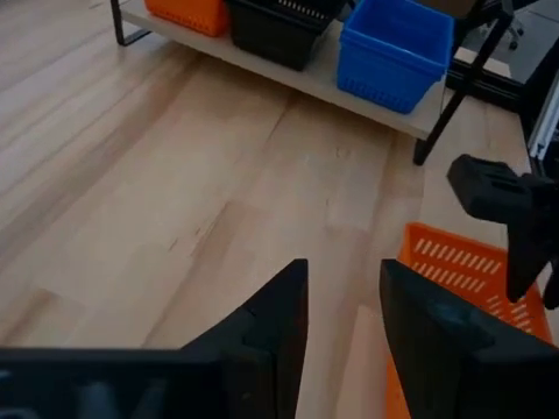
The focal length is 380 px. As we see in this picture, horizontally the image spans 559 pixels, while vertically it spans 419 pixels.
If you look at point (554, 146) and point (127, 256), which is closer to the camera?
point (127, 256)

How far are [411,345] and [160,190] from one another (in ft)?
1.02

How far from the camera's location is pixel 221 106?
0.45 metres

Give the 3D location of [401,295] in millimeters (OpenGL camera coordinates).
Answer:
(28, -20, -84)

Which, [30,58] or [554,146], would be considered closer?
[30,58]

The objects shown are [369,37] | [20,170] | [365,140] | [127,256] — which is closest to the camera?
[127,256]

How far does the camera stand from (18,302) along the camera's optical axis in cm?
27.1

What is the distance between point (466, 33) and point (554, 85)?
150 mm

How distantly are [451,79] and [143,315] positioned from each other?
22.31 inches

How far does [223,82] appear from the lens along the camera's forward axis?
48.2cm

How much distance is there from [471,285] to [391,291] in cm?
28.4

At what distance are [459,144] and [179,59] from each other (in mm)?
386

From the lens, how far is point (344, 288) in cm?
31.9

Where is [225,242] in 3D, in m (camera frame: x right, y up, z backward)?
(-0.046, -0.028, -0.329)

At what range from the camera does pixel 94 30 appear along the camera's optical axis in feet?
1.66

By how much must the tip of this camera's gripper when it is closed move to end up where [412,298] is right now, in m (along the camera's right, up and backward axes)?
(0.008, 0.001, 0.031)

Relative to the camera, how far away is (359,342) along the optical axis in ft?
0.95

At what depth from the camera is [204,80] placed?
47.6cm

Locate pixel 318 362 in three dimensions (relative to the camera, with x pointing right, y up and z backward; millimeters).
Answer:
(29, -113, -275)

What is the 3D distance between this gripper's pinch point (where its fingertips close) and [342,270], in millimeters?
228

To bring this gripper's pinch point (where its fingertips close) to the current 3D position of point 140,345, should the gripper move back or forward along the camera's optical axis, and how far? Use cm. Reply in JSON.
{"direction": "forward", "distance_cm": 15.6}

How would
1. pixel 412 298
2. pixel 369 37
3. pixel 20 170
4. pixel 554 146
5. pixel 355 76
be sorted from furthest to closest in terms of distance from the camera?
pixel 554 146
pixel 355 76
pixel 369 37
pixel 20 170
pixel 412 298

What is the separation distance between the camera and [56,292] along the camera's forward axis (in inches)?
10.98

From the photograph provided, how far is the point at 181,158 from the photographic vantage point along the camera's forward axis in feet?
1.26

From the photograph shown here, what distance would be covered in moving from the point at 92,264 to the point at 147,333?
0.234 ft

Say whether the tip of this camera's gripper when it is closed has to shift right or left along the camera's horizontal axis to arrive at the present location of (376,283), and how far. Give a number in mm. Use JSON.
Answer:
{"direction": "right", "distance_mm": 66}
